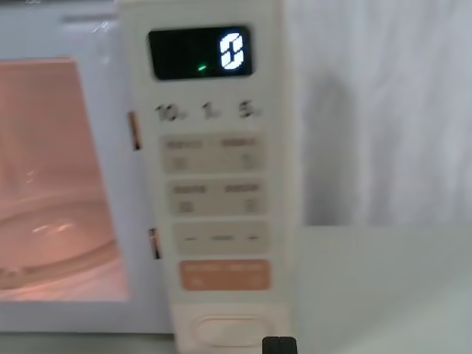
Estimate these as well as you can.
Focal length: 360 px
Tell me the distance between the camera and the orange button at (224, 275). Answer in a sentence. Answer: The z-distance from the camera to the orange button at (224, 275) is 23.4 cm.
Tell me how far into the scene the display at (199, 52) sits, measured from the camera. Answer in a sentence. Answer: The display at (199, 52) sits 18.0 cm from the camera.
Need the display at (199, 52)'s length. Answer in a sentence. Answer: The longest side of the display at (199, 52) is approximately 5.1 cm.
